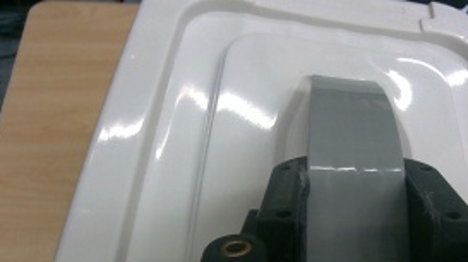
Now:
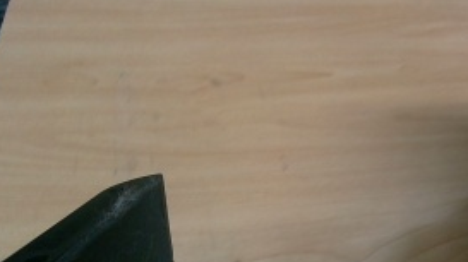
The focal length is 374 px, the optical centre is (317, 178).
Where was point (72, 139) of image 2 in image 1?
[66, 176]
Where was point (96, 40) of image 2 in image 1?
[88, 89]
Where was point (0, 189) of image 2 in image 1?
[10, 217]
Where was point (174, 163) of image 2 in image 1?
hidden
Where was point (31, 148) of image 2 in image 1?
[34, 184]
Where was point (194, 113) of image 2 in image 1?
hidden
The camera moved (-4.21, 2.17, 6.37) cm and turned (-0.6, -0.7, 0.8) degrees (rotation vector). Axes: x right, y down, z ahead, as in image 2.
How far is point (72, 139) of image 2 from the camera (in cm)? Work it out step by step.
Match in image 1: (66, 176)
Lens distortion: small
Corrected for the turn = (66, 176) rotated by (0.6, 0.7, -0.8) degrees = (73, 176)
Disparity in y = 176 - 139 = 37 px
Pixels from centre = 176 - 178 = -2 px
Depth = (focal length × move down - pixels from centre × move ahead) / disparity = (374 × 2.17 - (-2) × 6.37) / 37 = (811.58 - (-12.74)) / 37 = 824.32 / 37 = 22.3 cm
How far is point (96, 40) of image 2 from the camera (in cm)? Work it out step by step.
Match in image 1: (88, 89)
Lens distortion: small
Corrected for the turn = (88, 89) rotated by (0.6, 0.7, -0.8) degrees = (92, 89)
Disparity in y = 89 - 40 = 49 px
Pixels from centre = 89 - 178 = -89 px
Depth = (focal length × move down - pixels from centre × move ahead) / disparity = (374 × 2.17 - (-89) × 6.37) / 49 = (811.58 - (-566.93)) / 49 = 1378.51 / 49 = 28.1 cm
